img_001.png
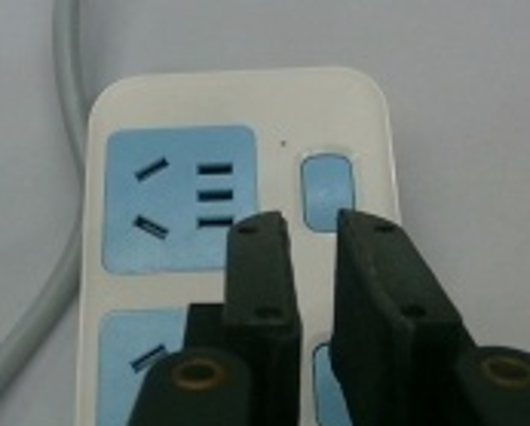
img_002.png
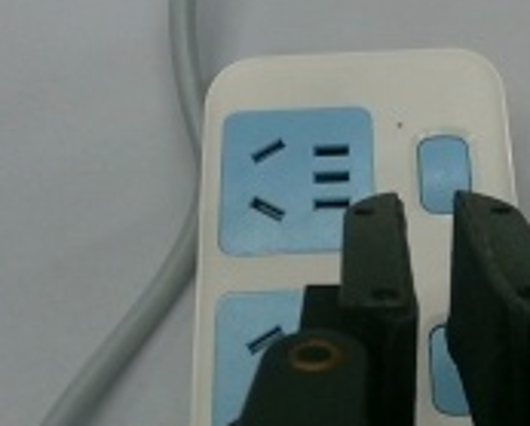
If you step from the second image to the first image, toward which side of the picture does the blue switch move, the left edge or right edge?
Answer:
left edge
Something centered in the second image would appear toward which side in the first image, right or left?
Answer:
left
